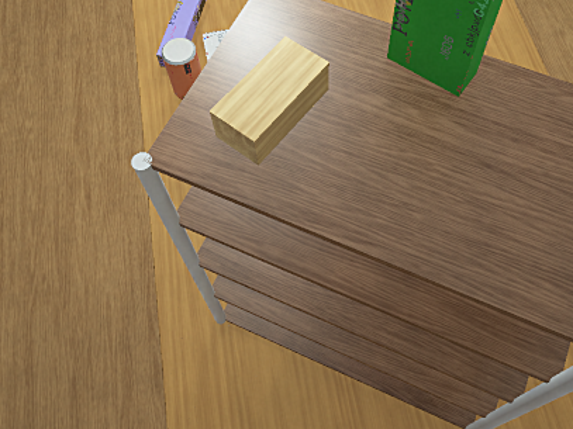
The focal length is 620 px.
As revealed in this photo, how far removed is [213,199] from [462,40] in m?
0.33

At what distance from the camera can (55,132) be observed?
7.071ft

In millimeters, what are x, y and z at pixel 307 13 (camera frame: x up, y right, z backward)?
(216, 23, -658)

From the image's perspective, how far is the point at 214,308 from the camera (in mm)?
993

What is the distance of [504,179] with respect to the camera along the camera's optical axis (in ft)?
1.85

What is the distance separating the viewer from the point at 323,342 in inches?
35.81

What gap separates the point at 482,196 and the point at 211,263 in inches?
15.50

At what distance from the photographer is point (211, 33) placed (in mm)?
1332

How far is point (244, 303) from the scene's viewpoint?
0.94 metres

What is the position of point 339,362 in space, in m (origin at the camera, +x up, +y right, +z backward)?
(-0.242, 0.089, -1.028)

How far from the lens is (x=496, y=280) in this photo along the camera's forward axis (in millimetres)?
524

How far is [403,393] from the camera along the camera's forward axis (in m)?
1.00

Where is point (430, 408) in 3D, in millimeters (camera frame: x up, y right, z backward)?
(-307, 228, -991)

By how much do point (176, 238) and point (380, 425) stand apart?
0.49 m

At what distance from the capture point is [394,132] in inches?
23.23

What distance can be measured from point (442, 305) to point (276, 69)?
0.30 metres
